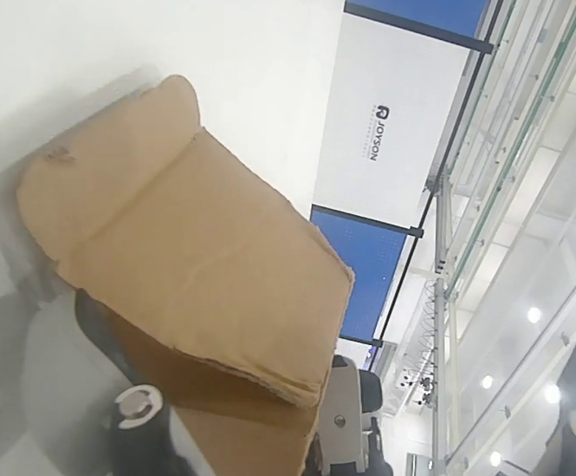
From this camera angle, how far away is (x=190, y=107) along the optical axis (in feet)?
0.600

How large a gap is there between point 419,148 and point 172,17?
306.5 cm

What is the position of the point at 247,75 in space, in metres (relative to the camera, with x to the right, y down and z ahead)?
(-0.020, -0.084, 0.238)

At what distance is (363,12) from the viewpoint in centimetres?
271.9

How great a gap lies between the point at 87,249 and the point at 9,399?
0.046m

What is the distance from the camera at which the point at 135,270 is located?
5.69 inches

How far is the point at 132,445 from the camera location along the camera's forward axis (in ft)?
0.257

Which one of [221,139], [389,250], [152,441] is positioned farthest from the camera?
[389,250]

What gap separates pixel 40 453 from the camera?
0.443 ft

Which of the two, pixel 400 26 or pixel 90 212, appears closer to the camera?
pixel 90 212

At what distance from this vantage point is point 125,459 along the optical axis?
7.7cm

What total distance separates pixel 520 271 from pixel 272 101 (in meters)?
7.077

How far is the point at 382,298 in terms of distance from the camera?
381.2 cm

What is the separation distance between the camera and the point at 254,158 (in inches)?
11.38

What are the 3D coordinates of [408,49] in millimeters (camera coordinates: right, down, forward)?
(761, -1197, 2693)

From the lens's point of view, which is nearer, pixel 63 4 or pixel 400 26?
pixel 63 4

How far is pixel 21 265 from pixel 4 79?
4.3 centimetres
